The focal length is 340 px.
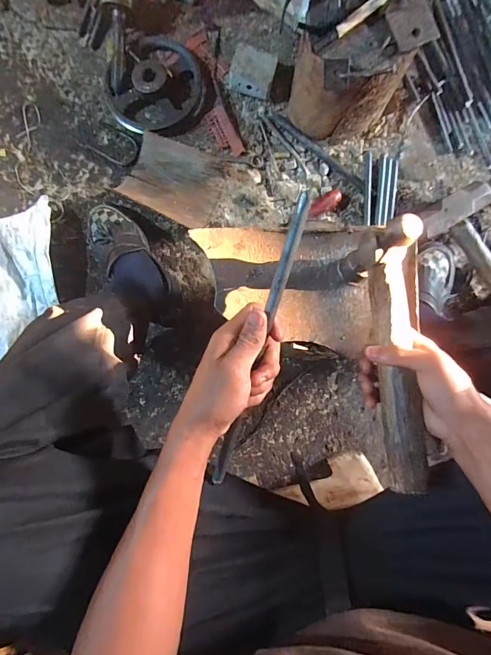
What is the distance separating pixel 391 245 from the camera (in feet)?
1.189

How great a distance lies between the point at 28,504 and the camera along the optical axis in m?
0.281

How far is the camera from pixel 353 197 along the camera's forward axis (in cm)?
70.0

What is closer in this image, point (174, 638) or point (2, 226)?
point (174, 638)

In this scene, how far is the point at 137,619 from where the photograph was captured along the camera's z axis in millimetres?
262

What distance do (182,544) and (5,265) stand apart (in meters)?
0.624

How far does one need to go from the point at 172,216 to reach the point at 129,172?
5.36 inches

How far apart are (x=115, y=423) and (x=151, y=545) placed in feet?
0.492

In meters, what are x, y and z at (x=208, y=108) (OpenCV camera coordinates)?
(-0.075, -0.448, 0.704)

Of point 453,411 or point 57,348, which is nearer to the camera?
point 453,411

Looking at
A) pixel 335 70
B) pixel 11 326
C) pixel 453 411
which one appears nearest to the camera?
pixel 453 411

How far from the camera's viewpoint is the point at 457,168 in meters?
0.704

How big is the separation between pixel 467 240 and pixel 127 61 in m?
0.748

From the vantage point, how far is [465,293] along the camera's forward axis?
2.258 feet

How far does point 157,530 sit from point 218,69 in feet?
2.718

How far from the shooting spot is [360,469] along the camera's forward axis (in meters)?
0.585

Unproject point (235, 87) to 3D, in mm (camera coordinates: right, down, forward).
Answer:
(-20, -480, 687)

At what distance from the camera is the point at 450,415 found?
326 millimetres

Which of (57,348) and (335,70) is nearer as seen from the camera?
(57,348)

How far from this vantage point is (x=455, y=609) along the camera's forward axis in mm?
333

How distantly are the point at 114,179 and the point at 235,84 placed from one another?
308 millimetres

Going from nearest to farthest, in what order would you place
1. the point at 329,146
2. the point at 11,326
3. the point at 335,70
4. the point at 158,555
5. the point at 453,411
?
the point at 158,555, the point at 453,411, the point at 335,70, the point at 11,326, the point at 329,146

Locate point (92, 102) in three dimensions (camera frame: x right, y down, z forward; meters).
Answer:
(-0.317, -0.464, 0.709)
